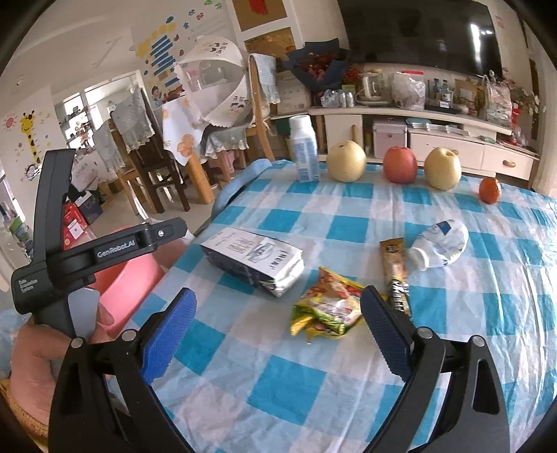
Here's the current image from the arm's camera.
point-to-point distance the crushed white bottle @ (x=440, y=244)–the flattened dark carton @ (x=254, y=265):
0.225 m.
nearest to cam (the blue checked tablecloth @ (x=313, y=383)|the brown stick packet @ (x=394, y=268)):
The blue checked tablecloth.
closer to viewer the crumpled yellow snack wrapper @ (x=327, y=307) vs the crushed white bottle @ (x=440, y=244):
The crumpled yellow snack wrapper.
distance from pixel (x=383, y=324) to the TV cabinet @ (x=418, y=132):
1.377 m.
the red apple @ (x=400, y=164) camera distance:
0.333 m.
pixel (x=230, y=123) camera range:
1.278 m.
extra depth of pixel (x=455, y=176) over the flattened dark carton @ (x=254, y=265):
0.051 m.
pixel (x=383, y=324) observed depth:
0.081 m.
